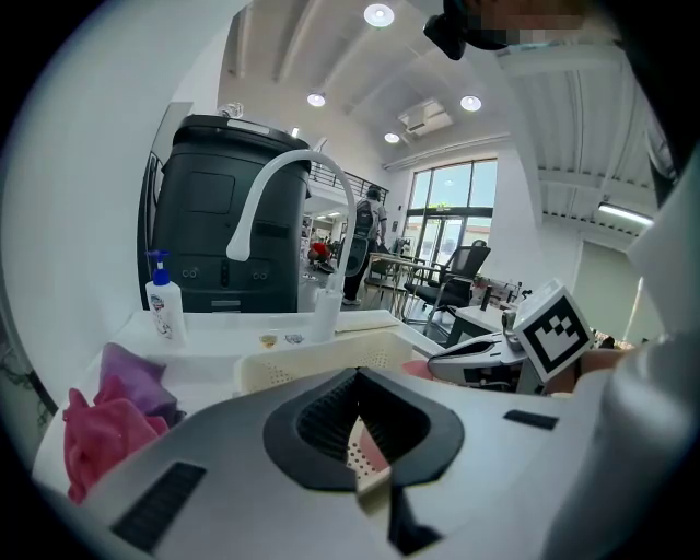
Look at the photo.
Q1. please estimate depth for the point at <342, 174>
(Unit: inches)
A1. 10.1 inches

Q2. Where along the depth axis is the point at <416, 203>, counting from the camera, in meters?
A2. 5.676 meters

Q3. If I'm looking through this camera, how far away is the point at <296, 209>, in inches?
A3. 22.3 inches

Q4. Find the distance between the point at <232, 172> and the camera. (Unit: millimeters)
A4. 382 millimeters

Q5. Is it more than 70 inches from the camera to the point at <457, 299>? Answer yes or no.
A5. no

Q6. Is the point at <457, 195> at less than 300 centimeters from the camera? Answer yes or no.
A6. no

